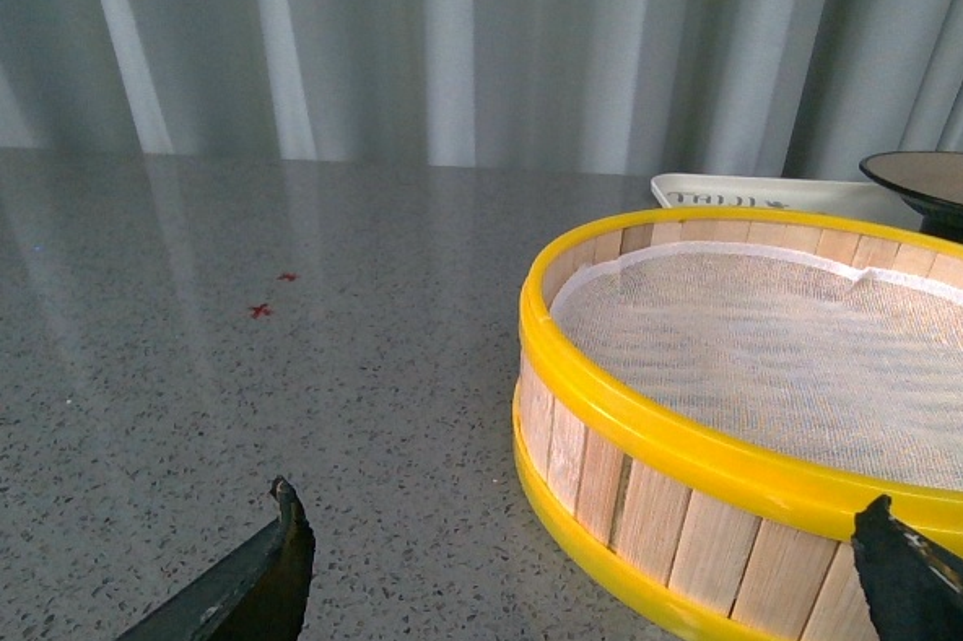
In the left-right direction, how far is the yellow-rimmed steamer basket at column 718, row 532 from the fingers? right 4.1 cm
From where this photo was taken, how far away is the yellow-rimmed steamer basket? 16.4 cm
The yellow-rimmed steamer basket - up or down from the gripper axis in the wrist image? down
